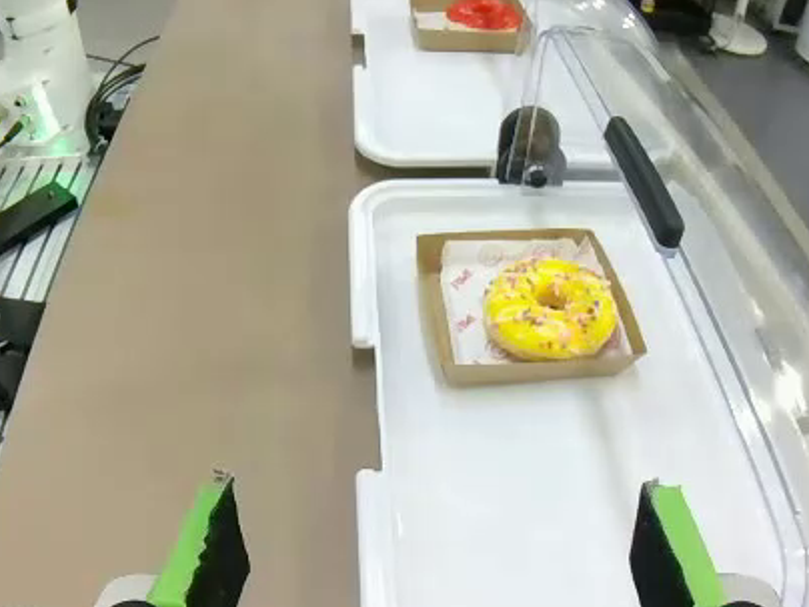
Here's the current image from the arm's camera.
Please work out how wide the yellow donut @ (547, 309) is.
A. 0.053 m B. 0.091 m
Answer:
B.
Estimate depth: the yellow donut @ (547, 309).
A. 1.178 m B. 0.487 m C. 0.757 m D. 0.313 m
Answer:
B.
